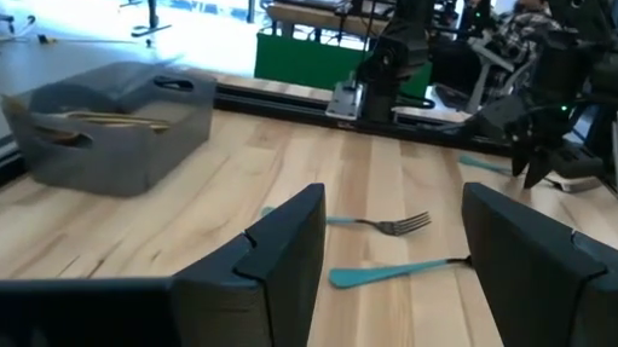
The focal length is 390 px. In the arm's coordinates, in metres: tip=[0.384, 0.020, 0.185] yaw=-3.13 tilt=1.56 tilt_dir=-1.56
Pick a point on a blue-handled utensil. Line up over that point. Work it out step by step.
Blue-handled utensil: at (346, 278)
Where the gripper would land: below the image
Offset right in the image ≈ 0.007 m
Offset up in the image ≈ 0.175 m
Image right, in the arm's axes = (cos(yaw), sin(yaw)) = (cos(-3.13), sin(-3.13)) = (-1.000, -0.012)
Image up, in the arm's axes = (-sin(yaw), cos(yaw)) = (0.012, -1.000)
Move = offset right · image right + offset up · image up = 0.007 · (-1.000, -0.012) + 0.175 · (0.012, -1.000) = (-0.005, -0.175) m
Goal = tip + move = (0.384, 0.020) + (-0.005, -0.175) = (0.379, -0.155) m
Distance to move = √((-0.005)² + (-0.175)²) = 0.175 m
Already lined up (within 0.02 m)? 0.175 ≥ 0.02, so no
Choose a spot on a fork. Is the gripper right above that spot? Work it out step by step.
Fork: at (397, 227)
Where the gripper would land: below the image
Offset right in the image ≈ 0.058 m
Offset up in the image ≈ 0.257 m
Image right, in the arm's axes = (cos(yaw), sin(yaw)) = (cos(-3.13), sin(-3.13)) = (-1.000, -0.012)
Image up, in the arm's axes = (-sin(yaw), cos(yaw)) = (0.012, -1.000)
Move = offset right · image right + offset up · image up = 0.058 · (-1.000, -0.012) + 0.257 · (0.012, -1.000) = (-0.055, -0.258) m
Goal = tip + move = (0.384, 0.020) + (-0.055, -0.258) = (0.329, -0.238) m
Distance to move = √((-0.055)² + (-0.258)²) = 0.264 m
Lined up (within 0.02 m)? 0.264 ≥ 0.02, so no
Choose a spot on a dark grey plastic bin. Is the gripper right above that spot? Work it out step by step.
Dark grey plastic bin: at (117, 160)
Where the gripper would land: below the image
Offset right in the image ≈ -0.224 m
Offset up in the image ≈ 0.246 m
Image right, in the arm's axes = (cos(yaw), sin(yaw)) = (cos(-3.13), sin(-3.13)) = (-1.000, -0.012)
Image up, in the arm's axes = (-sin(yaw), cos(yaw)) = (0.012, -1.000)
Move = offset right · image right + offset up · image up = -0.224 · (-1.000, -0.012) + 0.246 · (0.012, -1.000) = (0.227, -0.243) m
Goal = tip + move = (0.384, 0.020) + (0.227, -0.243) = (0.611, -0.223) m
Distance to move = √(0.227² + (-0.243)²) = 0.333 m
Lined up (within 0.02 m)? 0.333 ≥ 0.02, so no
